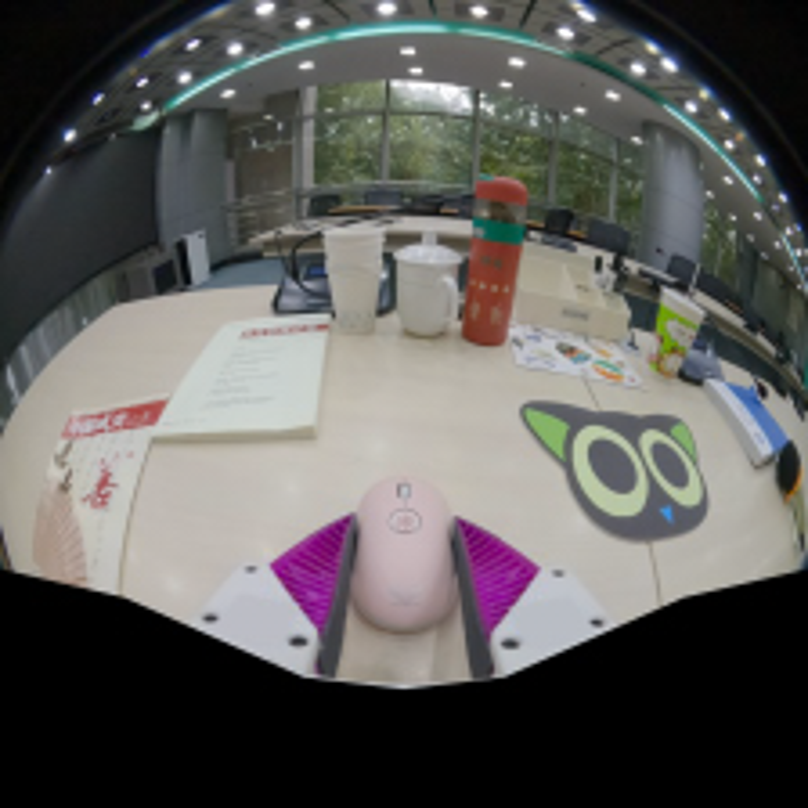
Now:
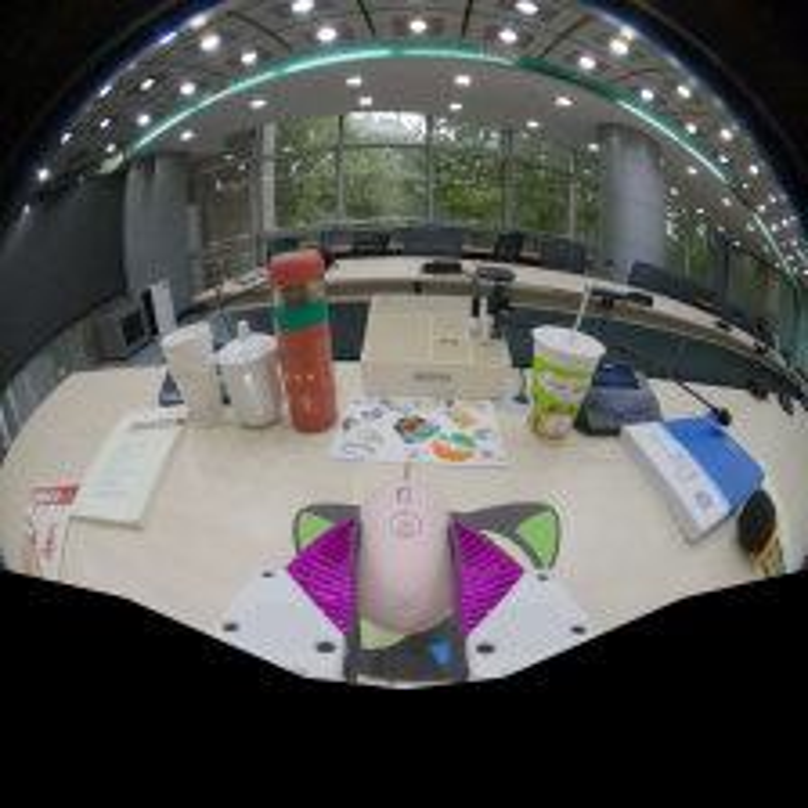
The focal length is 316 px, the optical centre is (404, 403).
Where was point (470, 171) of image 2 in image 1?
[510, 146]
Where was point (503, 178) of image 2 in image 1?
[548, 156]
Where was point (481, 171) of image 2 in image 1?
[520, 147]
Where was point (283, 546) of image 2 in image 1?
[520, 438]
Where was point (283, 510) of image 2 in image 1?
[501, 408]
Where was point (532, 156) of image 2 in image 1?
[575, 139]
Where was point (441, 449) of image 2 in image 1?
[601, 371]
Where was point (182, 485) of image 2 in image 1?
[357, 386]
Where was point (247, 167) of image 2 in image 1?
[287, 127]
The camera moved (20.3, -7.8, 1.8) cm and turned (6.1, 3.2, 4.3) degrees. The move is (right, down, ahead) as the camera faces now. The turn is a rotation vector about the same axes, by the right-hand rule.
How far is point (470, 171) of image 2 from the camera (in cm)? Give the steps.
In image 1: (510, 146)
Lens distortion: too large to triangulate
Estimated depth: about 391.8 cm
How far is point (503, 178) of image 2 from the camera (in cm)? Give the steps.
In image 1: (548, 156)
Lens distortion: too large to triangulate
Estimated depth: about 394.7 cm
